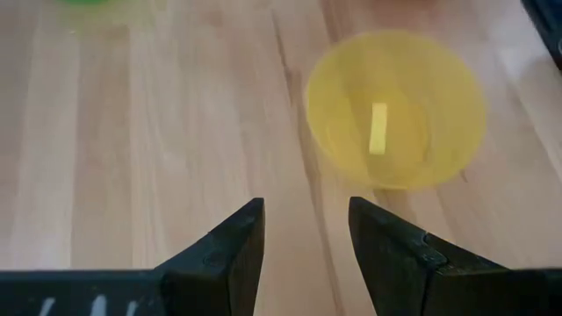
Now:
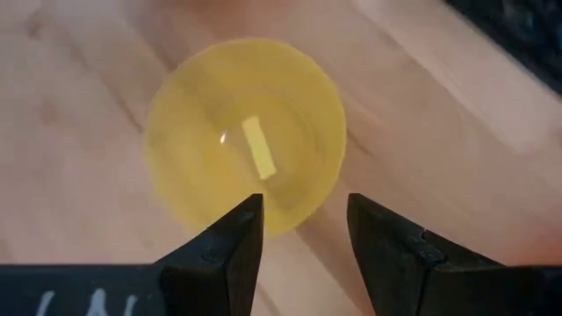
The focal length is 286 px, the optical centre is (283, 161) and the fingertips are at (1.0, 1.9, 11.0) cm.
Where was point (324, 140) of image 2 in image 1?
[437, 147]
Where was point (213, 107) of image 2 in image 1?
[353, 84]
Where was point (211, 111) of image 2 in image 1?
[350, 87]
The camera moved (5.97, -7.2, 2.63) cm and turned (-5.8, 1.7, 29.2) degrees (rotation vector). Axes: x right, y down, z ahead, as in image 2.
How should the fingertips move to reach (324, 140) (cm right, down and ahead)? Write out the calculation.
Match in image 1: (437, 147)
Lens distortion: small
Without the rotation = (437, 147) rotated by (5.8, -1.7, -29.2) degrees = (396, 47)
Disparity in y = 47 − 140 = -93 px
Pixels from centre = 47 − 161 = -114 px
Depth = (focal length × move down − pixels from centre × move ahead) / disparity = (286 × (-7.2) − (-114) × 2.63) / (-93) = (-2059.2 − (-299.82)) / (-93) = -1759.38 / (-93) = 18.9 cm
Right of the camera = (x − centre x) × depth / focal length = (324 − 283) × 18.9 / 286 = 2.7 cm
Down from the camera = (y − centre y) × depth / focal length = (140 − 161) × 18.9 / 286 = -1.4 cm
Offset = (right, down, depth) − fingertips = (2.7, -1.4, 18.9) − (1.0, 1.9, 11.0) = (1.7, -3.3, 7.9) cm
Between the fingers? no
